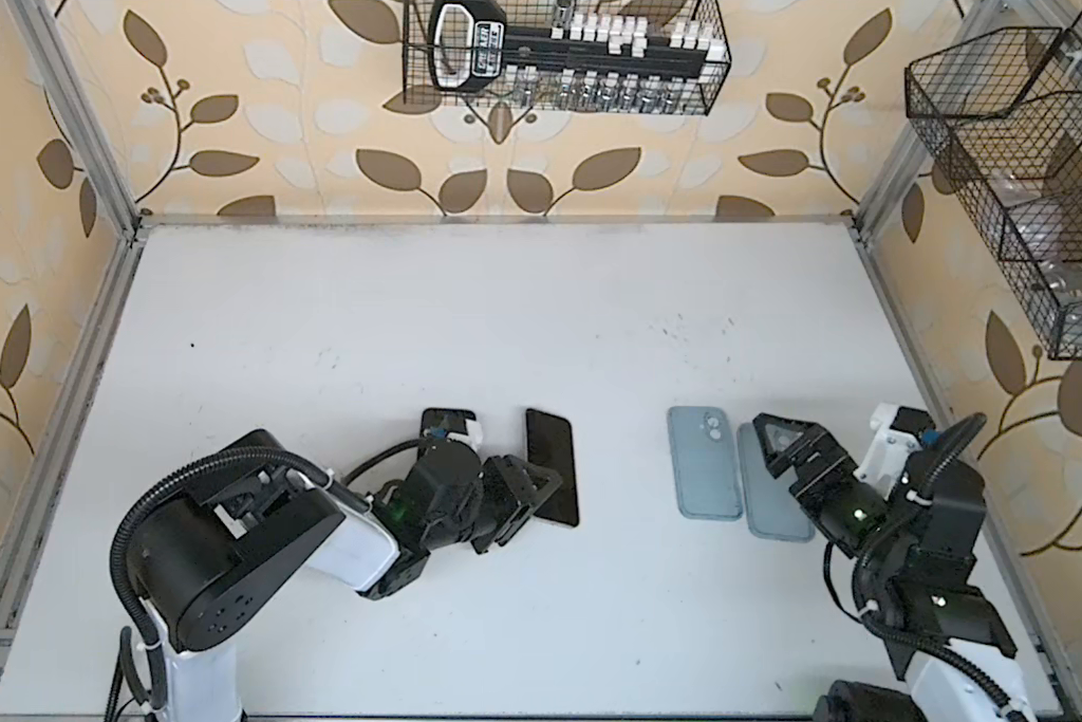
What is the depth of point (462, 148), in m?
1.155
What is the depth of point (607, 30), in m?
0.832
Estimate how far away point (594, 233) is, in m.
1.222
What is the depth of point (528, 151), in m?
1.162
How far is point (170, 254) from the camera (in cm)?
121.6
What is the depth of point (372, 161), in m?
1.183
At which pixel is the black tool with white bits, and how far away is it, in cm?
(585, 57), 84.0 cm
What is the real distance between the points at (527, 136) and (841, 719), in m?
0.795
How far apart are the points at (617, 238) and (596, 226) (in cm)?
4.0
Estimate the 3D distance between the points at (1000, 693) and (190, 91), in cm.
108.1
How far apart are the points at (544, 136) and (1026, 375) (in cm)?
67.8
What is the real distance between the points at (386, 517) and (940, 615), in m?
0.469
